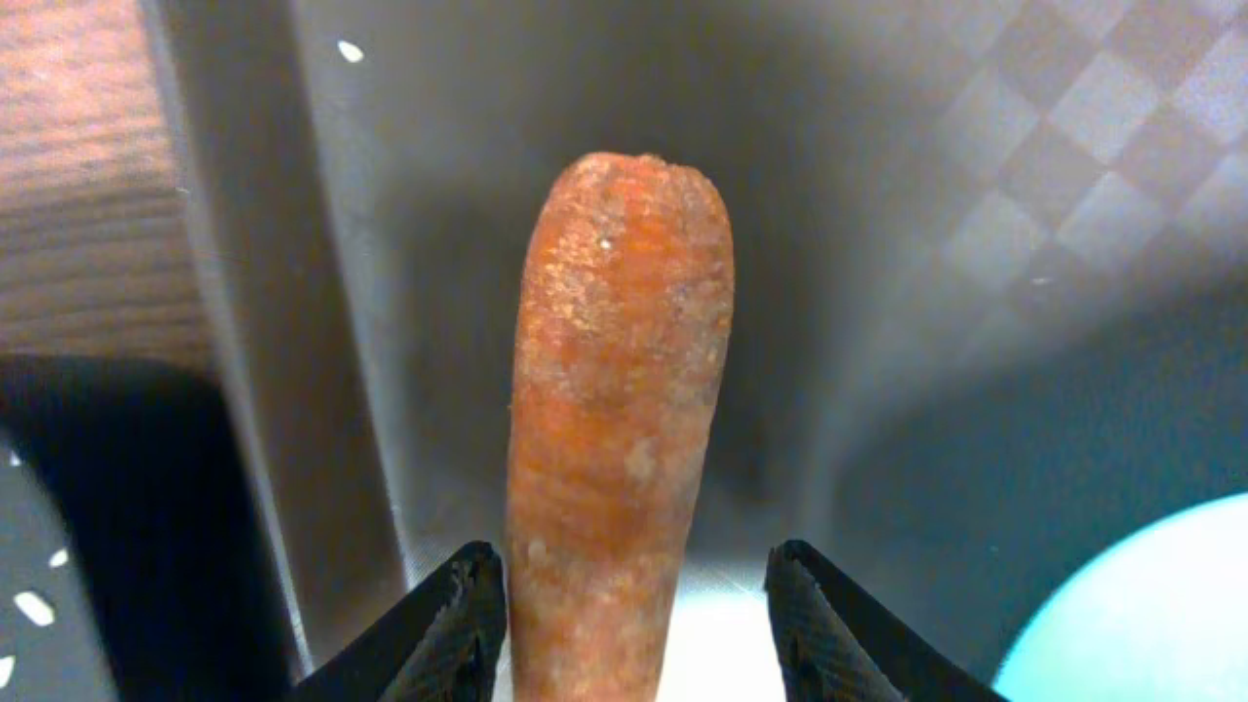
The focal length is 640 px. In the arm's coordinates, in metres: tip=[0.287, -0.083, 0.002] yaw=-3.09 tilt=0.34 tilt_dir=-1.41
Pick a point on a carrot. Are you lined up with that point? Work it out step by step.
Carrot: pixel (626, 289)
Spot straight below the gripper: (622, 575)
Gap right in the image ≈ 0.001 m
Gap up in the image ≈ 0.043 m
Image right, in the arm's axes = (cos(yaw), sin(yaw)) = (cos(-3.09), sin(-3.09)) = (-0.999, -0.052)
Image up, in the arm's axes = (-sin(yaw), cos(yaw)) = (0.052, -0.999)
Move = gap right · image right + gap up · image up = 0.001 · (-0.999, -0.052) + 0.043 · (0.052, -0.999) = (0.001, -0.043) m
New position = tip + move = (0.287, -0.083) + (0.001, -0.043) = (0.288, -0.126) m
Length of the move = √(0.001² + (-0.043)²) = 0.043 m
Lined up (within 0.02 m)? 0.043 ≥ 0.02, so no
